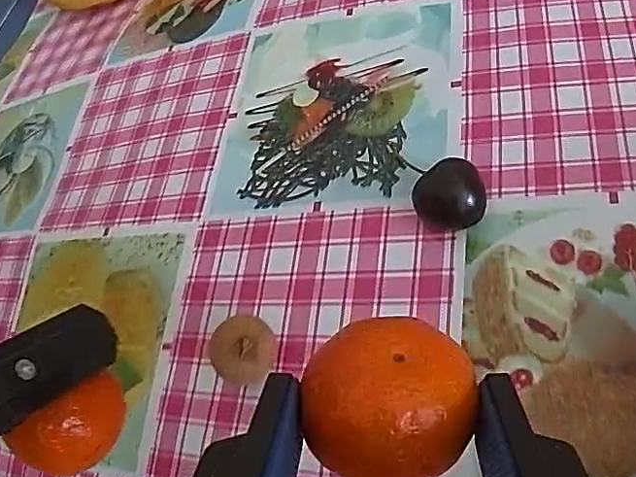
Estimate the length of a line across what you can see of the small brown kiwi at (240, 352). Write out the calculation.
True size ≈ 2.6 cm
Opposite edges: (218, 375), (267, 326)
Size in the image = √((267 − 218)² + (375 − 326)²) = 69 px
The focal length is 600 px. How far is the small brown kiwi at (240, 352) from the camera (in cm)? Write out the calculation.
Distance from the camera = focal length × true size / size in the image = 600 × 2.6 / 69 = 22.6 cm
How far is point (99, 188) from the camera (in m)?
0.306
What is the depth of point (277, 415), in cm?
10.1
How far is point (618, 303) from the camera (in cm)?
19.3
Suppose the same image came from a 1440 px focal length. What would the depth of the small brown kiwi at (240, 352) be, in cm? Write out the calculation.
Distance from the camera = focal length × true size / size in the image = 1440 × 2.6 / 69 = 54.3 cm
